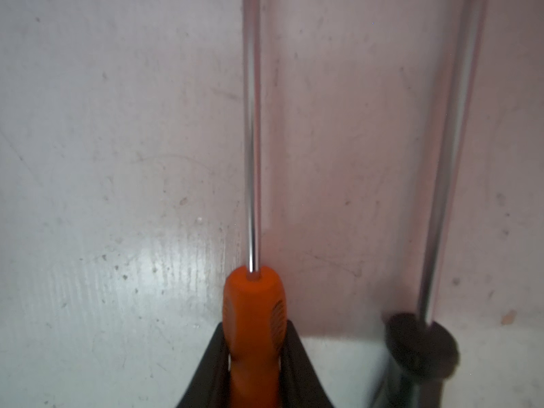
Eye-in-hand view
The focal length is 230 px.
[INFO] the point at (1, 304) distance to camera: 9.7 cm
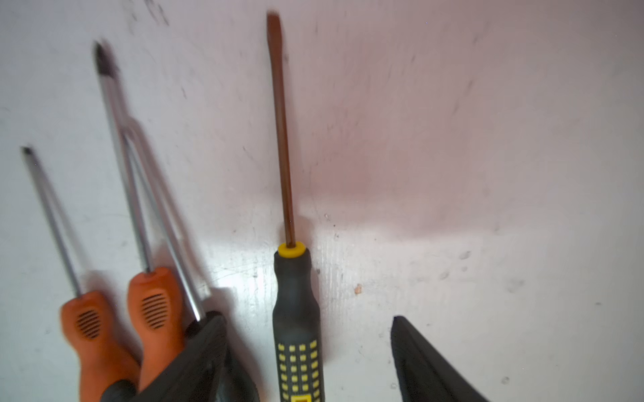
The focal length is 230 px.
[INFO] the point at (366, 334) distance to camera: 13.6 cm
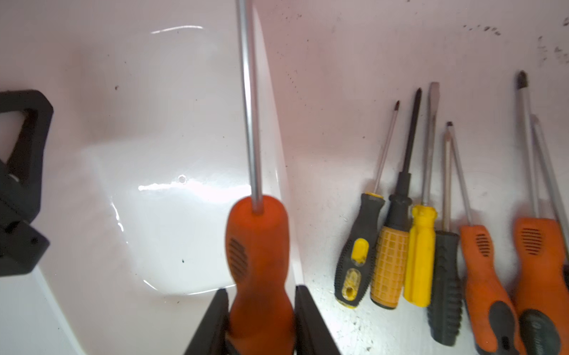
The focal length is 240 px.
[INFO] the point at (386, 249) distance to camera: 18.9 cm
